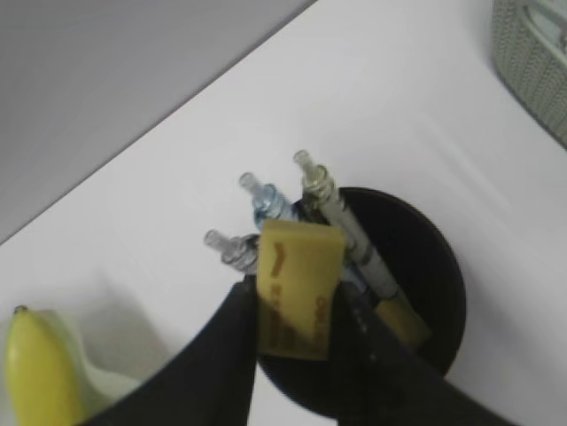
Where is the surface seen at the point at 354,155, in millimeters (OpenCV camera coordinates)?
(46, -26, 281)

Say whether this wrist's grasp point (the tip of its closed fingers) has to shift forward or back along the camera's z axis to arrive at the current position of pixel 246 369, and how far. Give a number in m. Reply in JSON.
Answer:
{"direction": "back", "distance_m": 0.022}

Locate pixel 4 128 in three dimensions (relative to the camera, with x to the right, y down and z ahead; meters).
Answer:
(-0.162, -0.040, 0.256)

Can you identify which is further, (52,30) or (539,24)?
(52,30)

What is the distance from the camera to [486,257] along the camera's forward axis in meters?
0.248

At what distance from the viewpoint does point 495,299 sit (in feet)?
0.792

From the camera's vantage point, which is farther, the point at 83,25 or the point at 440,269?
the point at 83,25

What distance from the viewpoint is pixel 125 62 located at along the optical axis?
10.69 inches

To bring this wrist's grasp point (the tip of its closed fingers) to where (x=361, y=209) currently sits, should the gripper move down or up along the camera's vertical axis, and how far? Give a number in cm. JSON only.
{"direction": "up", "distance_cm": 3.0}

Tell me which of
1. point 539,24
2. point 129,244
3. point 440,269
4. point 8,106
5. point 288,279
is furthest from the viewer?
point 129,244

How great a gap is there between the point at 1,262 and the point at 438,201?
30.7 centimetres

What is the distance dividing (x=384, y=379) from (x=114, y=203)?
0.275 meters

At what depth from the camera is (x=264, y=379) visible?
258mm

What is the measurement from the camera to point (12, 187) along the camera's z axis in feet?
0.972

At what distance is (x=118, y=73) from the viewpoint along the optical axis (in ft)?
0.900

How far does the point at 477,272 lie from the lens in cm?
24.7

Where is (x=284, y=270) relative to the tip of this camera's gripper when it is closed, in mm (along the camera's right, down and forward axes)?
(-2, -17, -11)

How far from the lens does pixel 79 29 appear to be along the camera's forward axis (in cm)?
23.6

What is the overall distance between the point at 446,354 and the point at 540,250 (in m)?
0.124

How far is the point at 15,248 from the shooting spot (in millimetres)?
320

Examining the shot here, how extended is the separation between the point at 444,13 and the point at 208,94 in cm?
17.0

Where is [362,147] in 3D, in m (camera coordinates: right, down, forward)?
(0.051, -0.031, 0.281)

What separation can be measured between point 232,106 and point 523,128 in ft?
0.613

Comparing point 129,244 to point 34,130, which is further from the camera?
point 129,244

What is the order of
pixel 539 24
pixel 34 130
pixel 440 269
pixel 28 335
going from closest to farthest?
pixel 440 269 → pixel 539 24 → pixel 28 335 → pixel 34 130

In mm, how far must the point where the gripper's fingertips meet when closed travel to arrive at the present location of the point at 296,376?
53

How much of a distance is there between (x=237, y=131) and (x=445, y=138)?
0.136 metres
